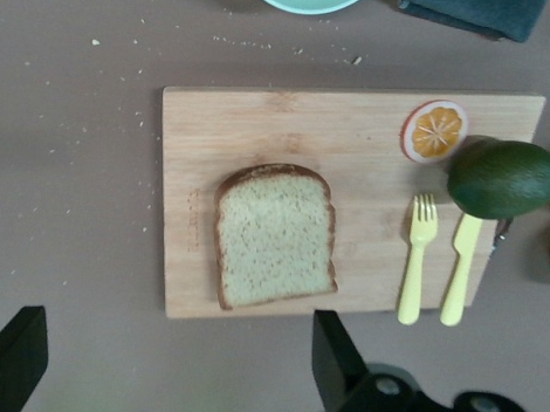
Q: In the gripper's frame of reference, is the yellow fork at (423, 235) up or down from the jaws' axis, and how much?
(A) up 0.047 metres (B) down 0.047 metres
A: (B) down 0.047 metres
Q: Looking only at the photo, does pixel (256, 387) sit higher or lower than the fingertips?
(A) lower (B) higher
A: (A) lower
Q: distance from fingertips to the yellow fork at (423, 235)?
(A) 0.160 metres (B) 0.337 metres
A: (B) 0.337 metres
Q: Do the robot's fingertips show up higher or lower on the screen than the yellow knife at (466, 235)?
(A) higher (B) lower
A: (B) lower
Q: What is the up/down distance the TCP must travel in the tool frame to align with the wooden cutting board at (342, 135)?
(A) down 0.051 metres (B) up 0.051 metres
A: (B) up 0.051 metres
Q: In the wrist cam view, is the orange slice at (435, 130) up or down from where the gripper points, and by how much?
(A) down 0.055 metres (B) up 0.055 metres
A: (B) up 0.055 metres
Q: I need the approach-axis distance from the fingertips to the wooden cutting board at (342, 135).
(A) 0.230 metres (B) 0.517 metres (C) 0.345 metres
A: (A) 0.230 metres
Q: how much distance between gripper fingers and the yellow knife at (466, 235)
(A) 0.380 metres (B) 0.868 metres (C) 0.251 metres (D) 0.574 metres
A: (A) 0.380 metres
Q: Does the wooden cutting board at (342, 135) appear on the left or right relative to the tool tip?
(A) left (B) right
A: (B) right
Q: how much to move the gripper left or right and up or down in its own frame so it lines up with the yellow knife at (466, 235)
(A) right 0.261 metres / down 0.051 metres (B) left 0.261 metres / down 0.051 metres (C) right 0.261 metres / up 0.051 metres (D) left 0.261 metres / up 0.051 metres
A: (A) right 0.261 metres / down 0.051 metres
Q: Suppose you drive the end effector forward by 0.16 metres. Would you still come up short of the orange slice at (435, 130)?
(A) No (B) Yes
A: (B) Yes
